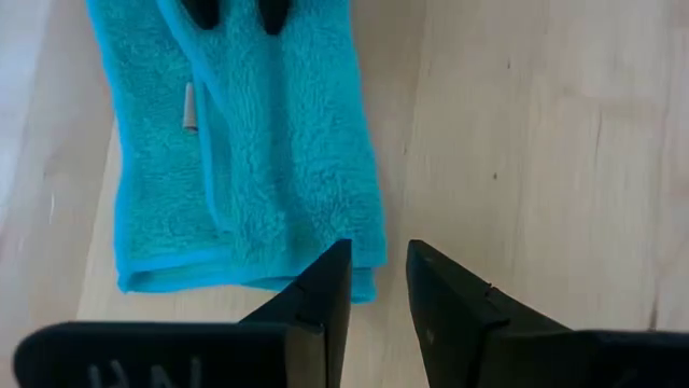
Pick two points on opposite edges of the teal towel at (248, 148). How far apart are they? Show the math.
Real span ≈ 10.7 cm
Edge pixels: (123, 162), (367, 135)
Apparent span = sqrt((367 - 123)^2 + (162 - 135)^2) = 245 px
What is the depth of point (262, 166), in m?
0.135
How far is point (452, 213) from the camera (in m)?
0.142
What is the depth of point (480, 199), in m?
0.141
